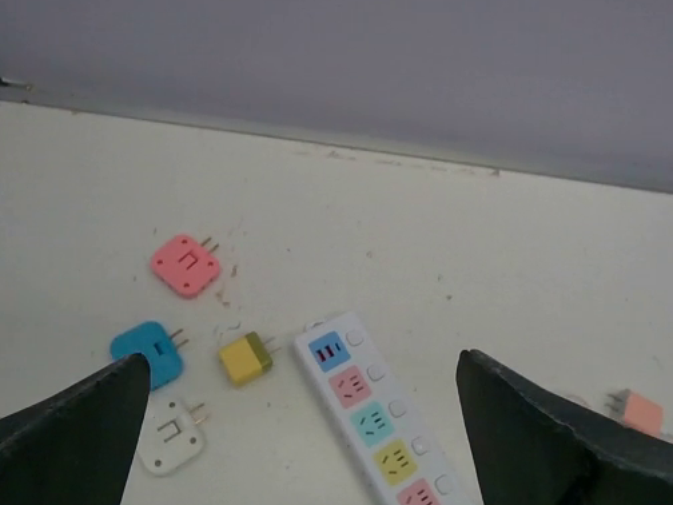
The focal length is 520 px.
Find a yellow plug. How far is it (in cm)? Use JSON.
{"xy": [247, 358], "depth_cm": 51.9}
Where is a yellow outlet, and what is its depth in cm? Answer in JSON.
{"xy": [395, 461], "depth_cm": 49.7}
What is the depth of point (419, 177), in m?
0.697
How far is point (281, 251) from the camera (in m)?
0.609
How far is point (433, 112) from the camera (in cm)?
68.5
